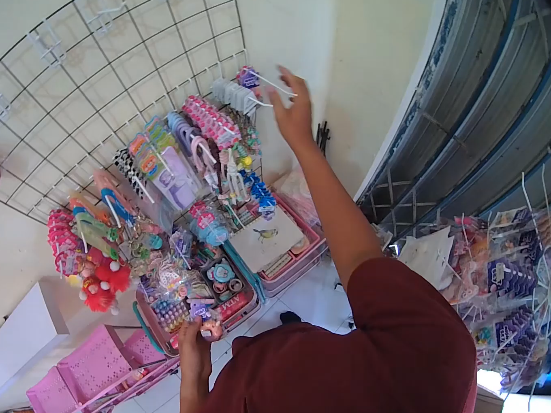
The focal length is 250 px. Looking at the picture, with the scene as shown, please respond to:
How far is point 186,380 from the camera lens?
356 mm

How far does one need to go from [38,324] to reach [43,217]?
0.894 feet

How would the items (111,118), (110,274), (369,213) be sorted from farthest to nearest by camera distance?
(369,213) > (110,274) > (111,118)

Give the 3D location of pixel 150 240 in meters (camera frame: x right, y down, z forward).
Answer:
(-0.263, 0.072, 0.480)

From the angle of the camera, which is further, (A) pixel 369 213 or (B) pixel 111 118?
(A) pixel 369 213

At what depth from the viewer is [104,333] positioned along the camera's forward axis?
0.56 m

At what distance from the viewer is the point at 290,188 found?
0.86 metres

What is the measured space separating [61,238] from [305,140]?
459 mm

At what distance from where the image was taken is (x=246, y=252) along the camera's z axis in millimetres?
773

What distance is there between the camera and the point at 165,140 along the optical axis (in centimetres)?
36.6

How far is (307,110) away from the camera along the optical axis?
0.45 m

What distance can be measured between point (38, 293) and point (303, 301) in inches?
52.72

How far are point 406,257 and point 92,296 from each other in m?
0.66

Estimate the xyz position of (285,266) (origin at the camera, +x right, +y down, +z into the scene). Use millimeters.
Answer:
(38, 197, 811)

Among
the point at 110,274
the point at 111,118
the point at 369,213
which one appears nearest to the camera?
the point at 111,118

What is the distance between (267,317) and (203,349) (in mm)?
992

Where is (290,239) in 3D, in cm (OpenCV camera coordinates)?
(5.1, 10.8, 82.1)

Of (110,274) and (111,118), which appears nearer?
(111,118)

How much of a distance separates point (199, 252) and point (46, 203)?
50.4cm

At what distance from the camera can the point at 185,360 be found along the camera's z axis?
368 mm

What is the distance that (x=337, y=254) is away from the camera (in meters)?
0.43

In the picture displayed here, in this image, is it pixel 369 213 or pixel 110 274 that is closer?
pixel 110 274

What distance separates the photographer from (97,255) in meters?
0.37
